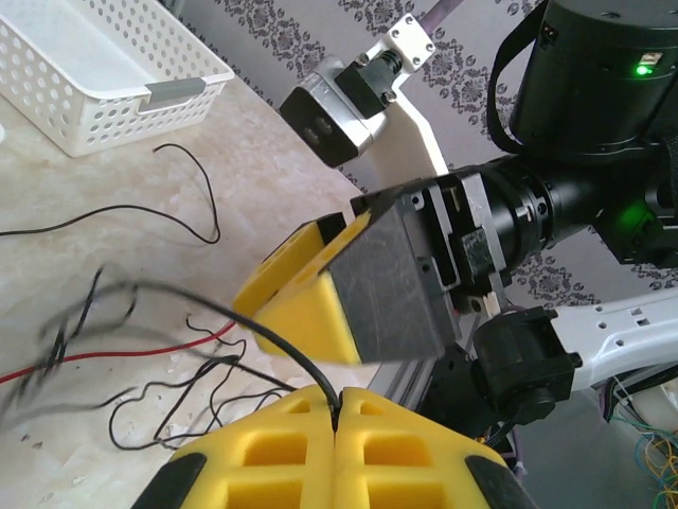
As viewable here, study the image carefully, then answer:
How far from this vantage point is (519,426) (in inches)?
20.12

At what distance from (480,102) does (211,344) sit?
1.662 ft

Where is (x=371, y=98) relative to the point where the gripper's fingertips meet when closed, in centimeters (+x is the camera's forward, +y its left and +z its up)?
(7.9, -1.6, 10.1)

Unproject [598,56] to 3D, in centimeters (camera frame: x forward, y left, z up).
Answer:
(15.7, -10.1, 7.6)

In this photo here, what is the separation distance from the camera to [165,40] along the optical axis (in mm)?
515

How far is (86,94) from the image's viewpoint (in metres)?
0.336

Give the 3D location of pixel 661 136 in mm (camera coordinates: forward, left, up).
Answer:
(189, -152, 56)

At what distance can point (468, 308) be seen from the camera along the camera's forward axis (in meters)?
0.177

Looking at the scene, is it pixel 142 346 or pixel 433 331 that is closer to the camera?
pixel 433 331

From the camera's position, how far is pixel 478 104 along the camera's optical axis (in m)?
0.609

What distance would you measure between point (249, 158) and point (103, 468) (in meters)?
0.397

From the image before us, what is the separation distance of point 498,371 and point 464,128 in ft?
1.321

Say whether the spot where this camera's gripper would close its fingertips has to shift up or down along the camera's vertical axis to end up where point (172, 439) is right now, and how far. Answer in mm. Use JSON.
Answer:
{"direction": "down", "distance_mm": 93}

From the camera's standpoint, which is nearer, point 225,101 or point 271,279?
point 271,279

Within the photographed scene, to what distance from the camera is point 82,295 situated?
1.042 feet

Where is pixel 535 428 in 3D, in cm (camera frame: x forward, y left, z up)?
(52.5, -25.9, -21.7)

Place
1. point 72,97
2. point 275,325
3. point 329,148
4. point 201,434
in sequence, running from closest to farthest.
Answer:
point 275,325
point 329,148
point 201,434
point 72,97

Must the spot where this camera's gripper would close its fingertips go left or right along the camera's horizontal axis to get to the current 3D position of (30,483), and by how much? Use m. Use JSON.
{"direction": "left", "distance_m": 0.173}

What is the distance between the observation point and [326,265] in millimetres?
141

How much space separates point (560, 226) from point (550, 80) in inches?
2.76

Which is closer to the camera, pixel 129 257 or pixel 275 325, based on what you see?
pixel 275 325

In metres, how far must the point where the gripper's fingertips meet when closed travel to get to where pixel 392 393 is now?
0.363

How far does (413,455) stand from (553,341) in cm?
33.9

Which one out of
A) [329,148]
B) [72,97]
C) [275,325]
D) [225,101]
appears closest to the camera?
[275,325]

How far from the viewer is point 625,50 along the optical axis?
0.151 meters

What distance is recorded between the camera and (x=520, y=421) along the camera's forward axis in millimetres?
363

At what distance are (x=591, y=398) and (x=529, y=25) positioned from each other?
0.637m
